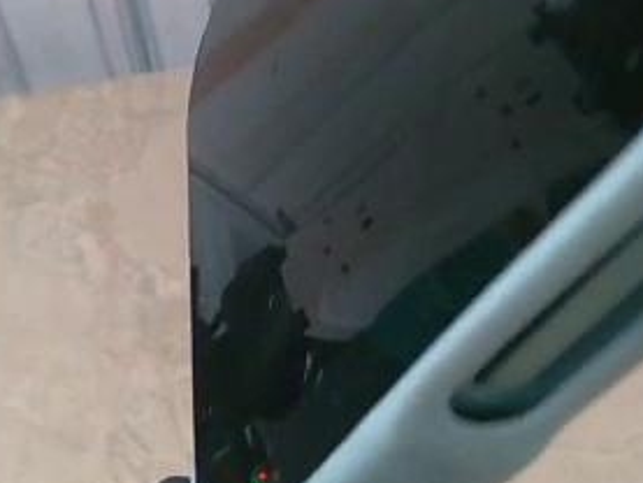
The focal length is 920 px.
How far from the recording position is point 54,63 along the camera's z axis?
2.452 ft

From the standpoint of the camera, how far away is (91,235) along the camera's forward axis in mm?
561

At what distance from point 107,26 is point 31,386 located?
1.173 ft

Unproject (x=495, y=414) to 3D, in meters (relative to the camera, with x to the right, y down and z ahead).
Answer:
(0.010, 0.010, 0.056)

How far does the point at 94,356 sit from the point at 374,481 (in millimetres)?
450

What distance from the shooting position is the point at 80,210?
22.78 inches

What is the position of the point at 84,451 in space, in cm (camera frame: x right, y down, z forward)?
(-11.7, 10.3, 44.7)

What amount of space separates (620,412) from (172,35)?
473mm

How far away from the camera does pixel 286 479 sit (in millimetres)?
67

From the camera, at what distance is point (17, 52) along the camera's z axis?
736mm

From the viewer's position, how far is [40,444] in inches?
17.76

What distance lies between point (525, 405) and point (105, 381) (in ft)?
1.459

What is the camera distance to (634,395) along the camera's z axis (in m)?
0.443

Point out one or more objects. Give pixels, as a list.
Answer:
- dark screen (407, 198)

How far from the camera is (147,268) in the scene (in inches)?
21.08
